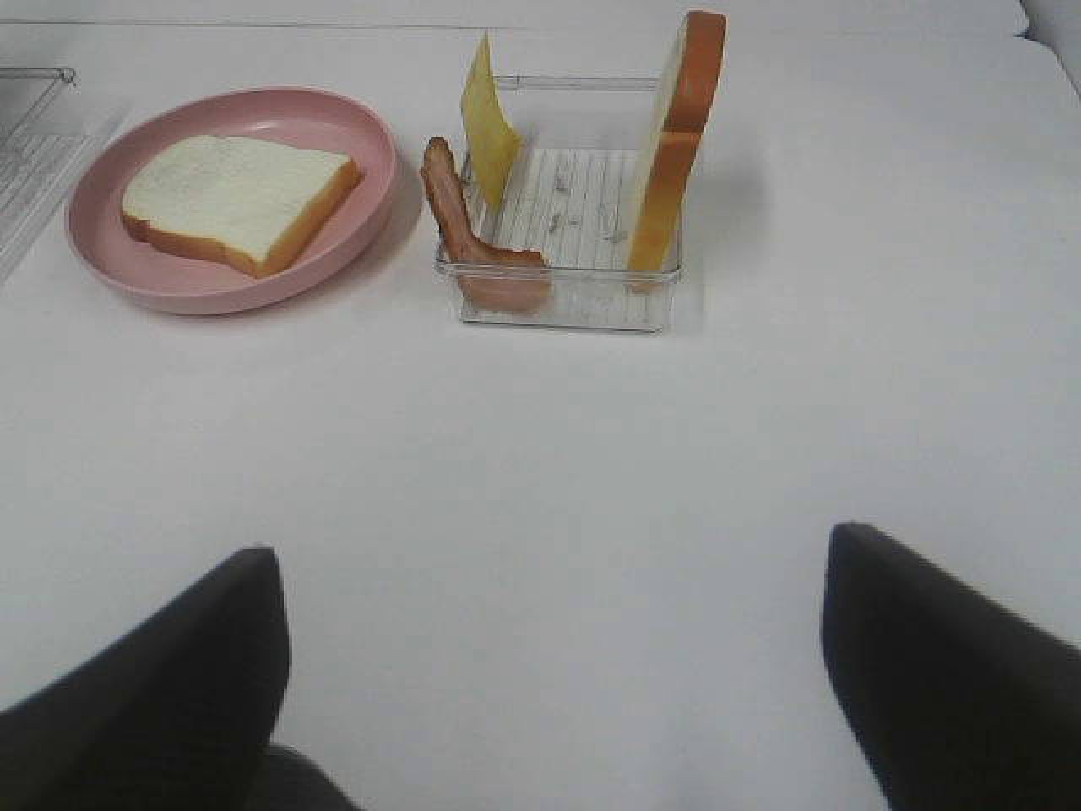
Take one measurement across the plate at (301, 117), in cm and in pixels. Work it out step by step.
Actual span: about 20.0 cm
Opposite edges: (69, 243), (395, 161)
Span in pixels = sqrt((395 - 69)^2 + (243 - 161)^2) = 336 px
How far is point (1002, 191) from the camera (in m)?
0.540
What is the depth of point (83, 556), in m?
0.403
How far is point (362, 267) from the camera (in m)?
0.525
